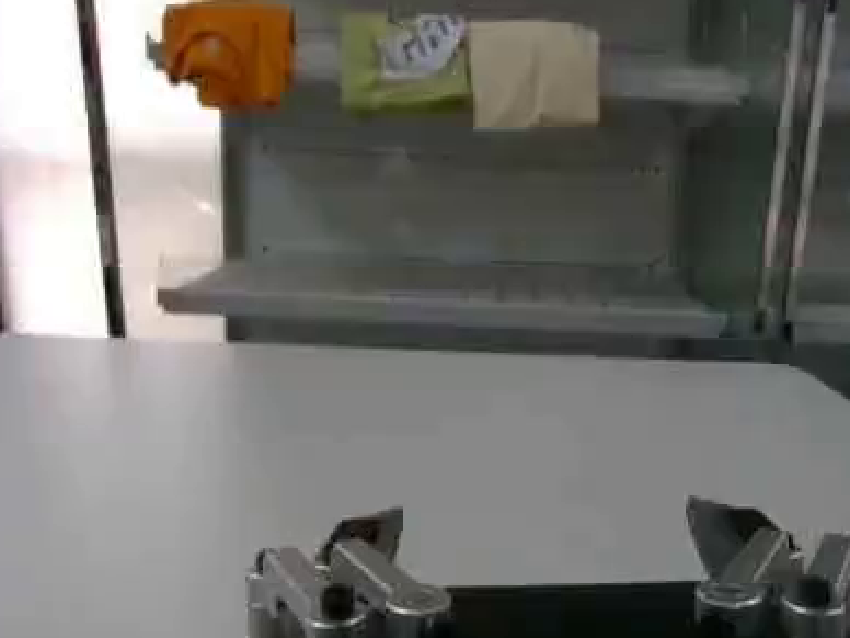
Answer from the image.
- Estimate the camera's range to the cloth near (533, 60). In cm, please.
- In this image, the depth of the cloth near (533, 60) is roughly 106.4 cm.
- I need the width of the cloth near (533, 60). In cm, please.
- The true width of the cloth near (533, 60) is 18.7 cm.
